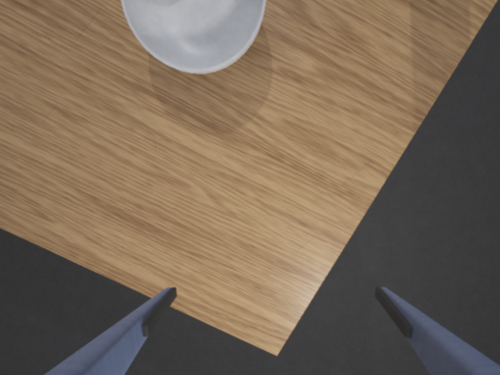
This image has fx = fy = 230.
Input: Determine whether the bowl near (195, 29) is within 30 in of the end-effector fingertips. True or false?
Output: True.
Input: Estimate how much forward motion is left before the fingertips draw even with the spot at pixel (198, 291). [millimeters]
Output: 220 mm.
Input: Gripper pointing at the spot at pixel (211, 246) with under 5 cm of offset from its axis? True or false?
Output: False.
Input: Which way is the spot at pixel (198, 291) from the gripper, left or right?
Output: Left.
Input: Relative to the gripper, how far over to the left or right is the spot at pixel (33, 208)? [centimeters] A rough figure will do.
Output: Left: 35 cm.
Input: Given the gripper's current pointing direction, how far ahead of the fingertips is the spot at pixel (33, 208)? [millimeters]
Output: 221 mm.
